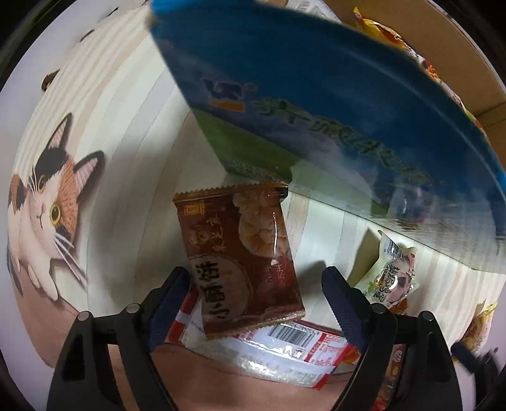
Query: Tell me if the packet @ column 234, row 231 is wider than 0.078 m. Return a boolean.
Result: False
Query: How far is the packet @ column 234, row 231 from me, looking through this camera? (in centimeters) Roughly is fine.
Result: Roughly 10 cm.
